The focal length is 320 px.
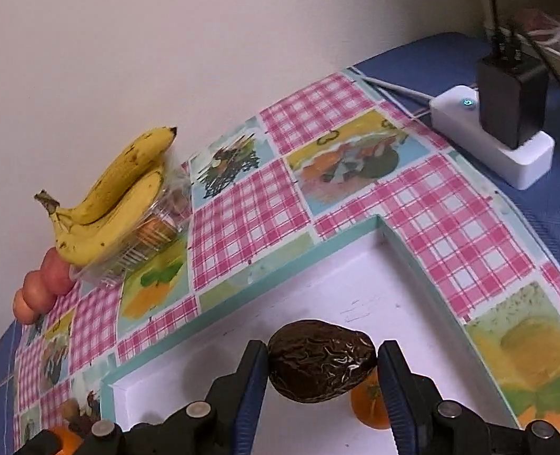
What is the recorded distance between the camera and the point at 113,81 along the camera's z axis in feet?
1.189

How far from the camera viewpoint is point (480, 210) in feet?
0.644

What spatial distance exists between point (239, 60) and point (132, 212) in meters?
0.235

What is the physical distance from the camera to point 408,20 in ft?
1.227

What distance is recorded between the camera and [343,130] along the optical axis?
33.0 cm

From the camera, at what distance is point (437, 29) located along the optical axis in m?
0.383

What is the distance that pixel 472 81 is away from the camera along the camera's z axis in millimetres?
289

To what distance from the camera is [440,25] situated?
378 millimetres

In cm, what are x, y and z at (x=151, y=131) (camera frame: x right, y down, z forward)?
(-14.3, -10.8, 32.8)

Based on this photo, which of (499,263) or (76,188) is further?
(76,188)

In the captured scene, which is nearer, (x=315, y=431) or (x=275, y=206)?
(x=315, y=431)

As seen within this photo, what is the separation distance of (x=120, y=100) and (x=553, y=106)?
0.514 metres

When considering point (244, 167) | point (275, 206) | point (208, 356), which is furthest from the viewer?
point (244, 167)

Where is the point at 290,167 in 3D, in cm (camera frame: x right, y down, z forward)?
(1.0, -6.2, 33.2)

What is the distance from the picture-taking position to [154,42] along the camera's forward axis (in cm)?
34.5

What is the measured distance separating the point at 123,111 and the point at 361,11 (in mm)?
348

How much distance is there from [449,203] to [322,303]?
0.118m

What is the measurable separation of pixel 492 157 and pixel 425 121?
0.090 m

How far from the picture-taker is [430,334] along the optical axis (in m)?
0.170

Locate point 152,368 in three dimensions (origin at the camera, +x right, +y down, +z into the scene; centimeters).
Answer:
(-11.8, 12.1, 25.3)

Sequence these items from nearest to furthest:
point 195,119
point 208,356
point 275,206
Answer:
point 208,356 → point 275,206 → point 195,119

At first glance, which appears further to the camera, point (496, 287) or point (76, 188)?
point (76, 188)

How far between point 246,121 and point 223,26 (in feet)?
0.459
